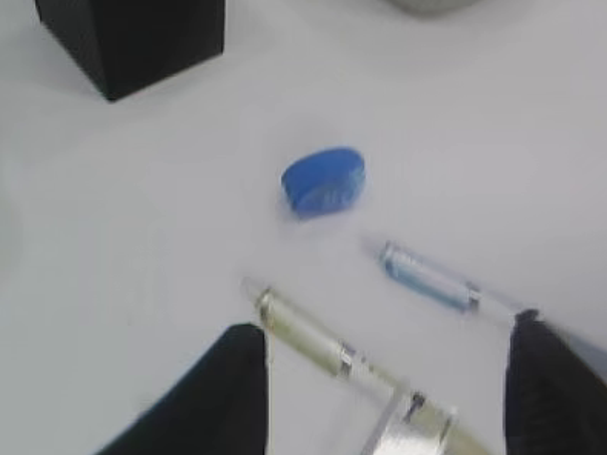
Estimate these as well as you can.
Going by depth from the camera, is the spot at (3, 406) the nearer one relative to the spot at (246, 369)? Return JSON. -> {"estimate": false}
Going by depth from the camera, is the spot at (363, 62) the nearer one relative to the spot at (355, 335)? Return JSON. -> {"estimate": false}
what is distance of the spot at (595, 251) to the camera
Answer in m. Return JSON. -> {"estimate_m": 0.38}
